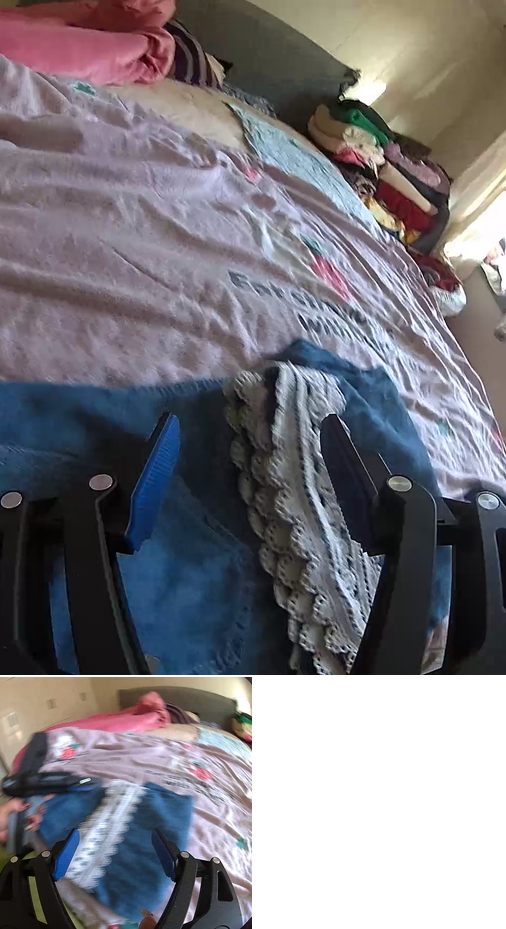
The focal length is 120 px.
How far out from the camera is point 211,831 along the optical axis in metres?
0.173

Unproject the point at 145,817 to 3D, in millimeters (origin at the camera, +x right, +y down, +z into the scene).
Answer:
(32, 24, 199)

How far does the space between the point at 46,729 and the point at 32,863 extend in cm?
93.2

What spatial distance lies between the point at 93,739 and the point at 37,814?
1.615 ft

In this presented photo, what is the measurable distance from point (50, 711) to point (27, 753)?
7.579 ft

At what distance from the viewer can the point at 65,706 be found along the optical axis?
152.0 centimetres

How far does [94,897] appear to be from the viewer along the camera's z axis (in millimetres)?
130

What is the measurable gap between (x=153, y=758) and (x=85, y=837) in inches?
13.11

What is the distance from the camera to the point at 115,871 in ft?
0.483

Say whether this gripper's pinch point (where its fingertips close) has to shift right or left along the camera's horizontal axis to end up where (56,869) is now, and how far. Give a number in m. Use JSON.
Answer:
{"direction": "left", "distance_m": 0.034}

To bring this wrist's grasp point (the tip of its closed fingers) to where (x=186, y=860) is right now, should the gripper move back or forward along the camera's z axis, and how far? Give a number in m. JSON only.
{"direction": "back", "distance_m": 0.062}

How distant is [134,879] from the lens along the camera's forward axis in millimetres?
136

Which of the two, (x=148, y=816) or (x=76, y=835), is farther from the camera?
(x=148, y=816)

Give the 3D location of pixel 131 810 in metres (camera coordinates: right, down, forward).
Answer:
(0.009, 0.013, 0.210)

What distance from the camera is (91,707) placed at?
2019 millimetres

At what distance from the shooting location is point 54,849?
0.075 meters

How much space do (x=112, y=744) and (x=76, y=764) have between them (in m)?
0.193

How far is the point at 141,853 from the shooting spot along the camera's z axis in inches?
6.21

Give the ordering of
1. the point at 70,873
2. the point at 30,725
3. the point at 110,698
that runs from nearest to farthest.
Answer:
the point at 70,873 → the point at 30,725 → the point at 110,698

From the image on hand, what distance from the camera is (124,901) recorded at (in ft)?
0.375

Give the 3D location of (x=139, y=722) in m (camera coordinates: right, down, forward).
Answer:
(0.109, -0.572, 0.709)

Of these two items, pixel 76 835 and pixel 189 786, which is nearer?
pixel 76 835

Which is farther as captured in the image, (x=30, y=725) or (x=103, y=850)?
(x=30, y=725)

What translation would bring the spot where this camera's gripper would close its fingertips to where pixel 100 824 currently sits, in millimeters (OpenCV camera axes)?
(-31, 2, 64)

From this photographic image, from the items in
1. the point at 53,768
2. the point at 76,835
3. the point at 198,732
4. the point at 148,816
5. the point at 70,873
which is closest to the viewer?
the point at 76,835

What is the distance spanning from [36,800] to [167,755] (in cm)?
42.1

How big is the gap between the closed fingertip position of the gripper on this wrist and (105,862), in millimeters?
61
